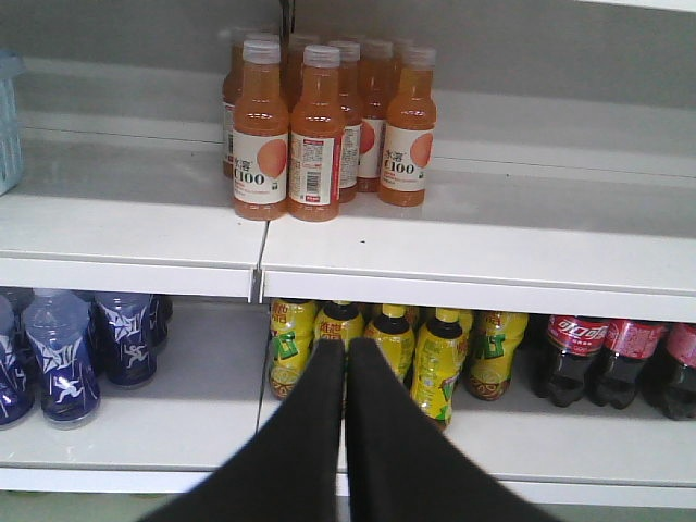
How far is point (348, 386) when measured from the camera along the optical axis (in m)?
0.10

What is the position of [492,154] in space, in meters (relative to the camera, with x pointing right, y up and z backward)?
(0.232, 0.140, -0.863)

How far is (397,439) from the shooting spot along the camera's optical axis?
7.7cm

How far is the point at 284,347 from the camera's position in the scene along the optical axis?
748 mm

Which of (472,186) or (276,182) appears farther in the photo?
(472,186)

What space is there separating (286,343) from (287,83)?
13.58 inches

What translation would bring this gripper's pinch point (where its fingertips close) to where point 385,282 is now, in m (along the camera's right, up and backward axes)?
(0.040, -0.011, -0.437)

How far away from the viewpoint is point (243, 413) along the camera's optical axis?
76.8 centimetres

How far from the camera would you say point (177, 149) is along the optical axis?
2.735 ft

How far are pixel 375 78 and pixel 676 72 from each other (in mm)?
472

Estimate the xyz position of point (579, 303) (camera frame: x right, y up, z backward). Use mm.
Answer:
(248, -66, -578)

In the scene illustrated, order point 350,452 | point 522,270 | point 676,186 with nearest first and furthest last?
point 350,452 < point 522,270 < point 676,186

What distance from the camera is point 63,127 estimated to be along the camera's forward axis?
0.82m

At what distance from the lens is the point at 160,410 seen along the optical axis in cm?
75.9

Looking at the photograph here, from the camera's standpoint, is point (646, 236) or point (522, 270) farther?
point (646, 236)

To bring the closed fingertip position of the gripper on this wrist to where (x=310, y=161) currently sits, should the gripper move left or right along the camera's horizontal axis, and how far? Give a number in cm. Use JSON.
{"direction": "left", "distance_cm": 4.2}

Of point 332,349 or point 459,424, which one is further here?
point 459,424

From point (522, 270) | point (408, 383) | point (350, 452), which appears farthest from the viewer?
point (408, 383)

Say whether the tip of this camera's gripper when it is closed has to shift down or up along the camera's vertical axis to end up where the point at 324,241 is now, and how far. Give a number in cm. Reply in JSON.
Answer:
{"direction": "up", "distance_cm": 3.0}

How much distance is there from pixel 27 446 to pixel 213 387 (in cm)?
24.2

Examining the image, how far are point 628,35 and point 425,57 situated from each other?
0.34 metres

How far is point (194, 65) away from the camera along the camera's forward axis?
786 millimetres

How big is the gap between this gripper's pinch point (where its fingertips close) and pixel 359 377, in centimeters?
2.5

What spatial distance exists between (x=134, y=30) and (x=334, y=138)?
367 millimetres

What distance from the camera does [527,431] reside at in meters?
0.79

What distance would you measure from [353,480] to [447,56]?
0.77 metres

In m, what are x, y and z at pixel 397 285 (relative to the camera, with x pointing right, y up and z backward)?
(0.053, -0.045, -0.560)
